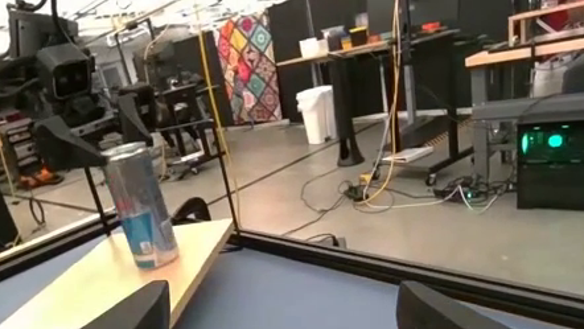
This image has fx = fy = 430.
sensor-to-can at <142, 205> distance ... 0.450 m
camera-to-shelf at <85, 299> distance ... 0.457 m
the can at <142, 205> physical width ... 0.050 m
